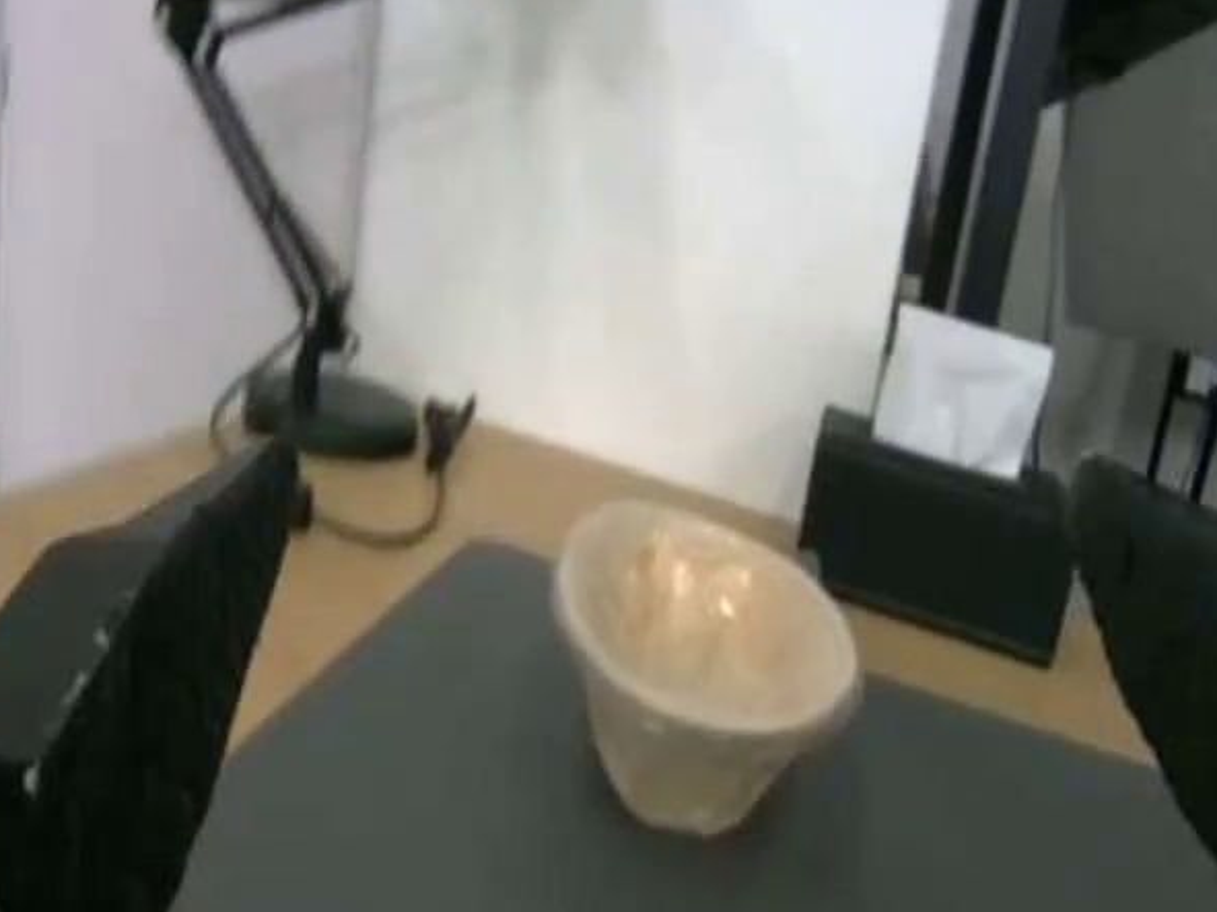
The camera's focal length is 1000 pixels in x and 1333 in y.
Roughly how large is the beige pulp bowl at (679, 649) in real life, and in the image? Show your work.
Real span ≈ 14.8 cm
Edge pixels: (571, 534), (788, 765)
Span in pixels = √((788 − 571)² + (765 − 534)²) = 317 px
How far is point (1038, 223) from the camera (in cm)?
266.3
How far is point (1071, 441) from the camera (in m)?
2.847
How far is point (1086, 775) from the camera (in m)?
0.598
